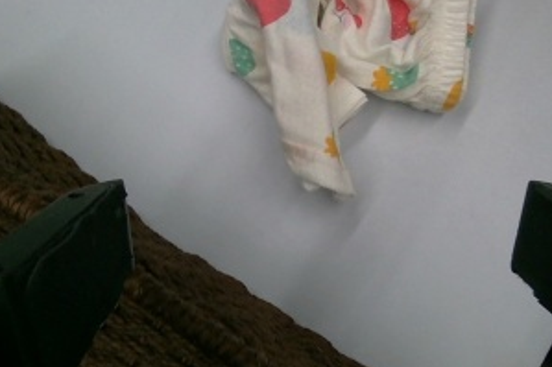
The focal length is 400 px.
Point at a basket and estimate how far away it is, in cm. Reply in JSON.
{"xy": [13, 196], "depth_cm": 11.2}
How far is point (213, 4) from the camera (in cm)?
26.7
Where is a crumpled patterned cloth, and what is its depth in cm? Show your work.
Position in the image: (344, 50)
Edge pixels: (246, 82), (466, 82)
Size in pixels = 466 - 246 = 220 px
Actual size ≈ 12.2 cm
Depth = focal length * actual size / size in pixels = 400 * 12.2 / 220 = 22.2 cm
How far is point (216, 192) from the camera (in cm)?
23.1
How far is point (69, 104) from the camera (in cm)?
25.6
